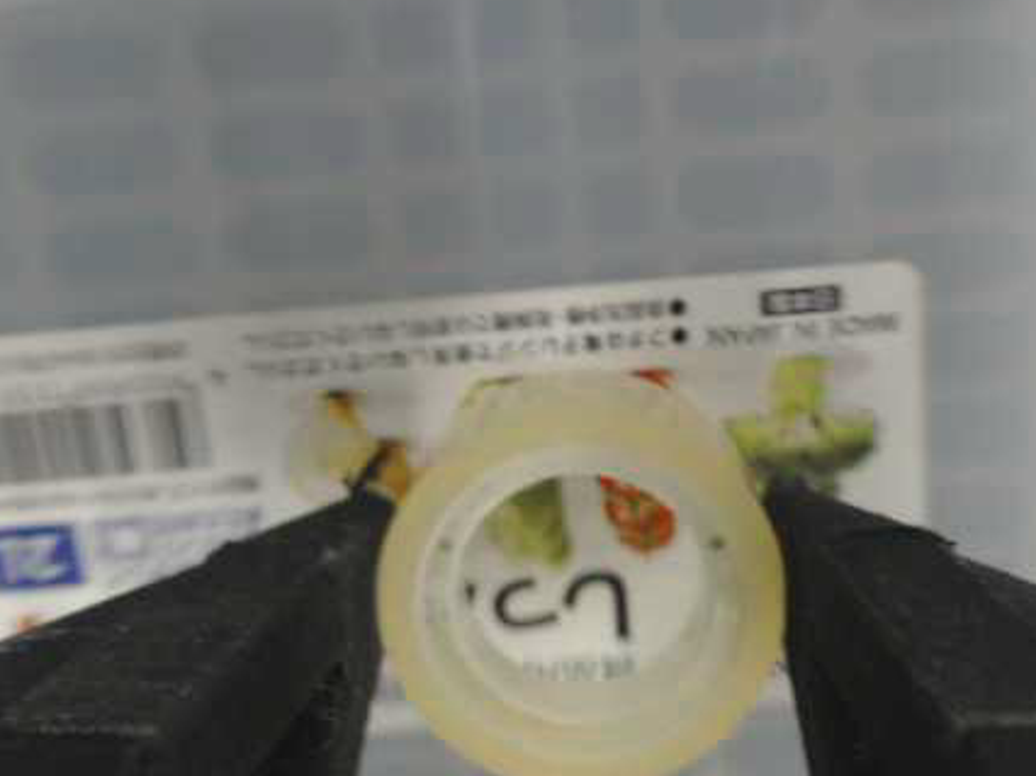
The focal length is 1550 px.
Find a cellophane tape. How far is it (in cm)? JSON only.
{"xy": [582, 611], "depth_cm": 18.2}
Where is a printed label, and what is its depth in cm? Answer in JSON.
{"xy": [154, 417], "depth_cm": 17.7}
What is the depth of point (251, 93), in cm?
16.6
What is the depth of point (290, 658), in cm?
12.6
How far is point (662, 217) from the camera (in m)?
0.170
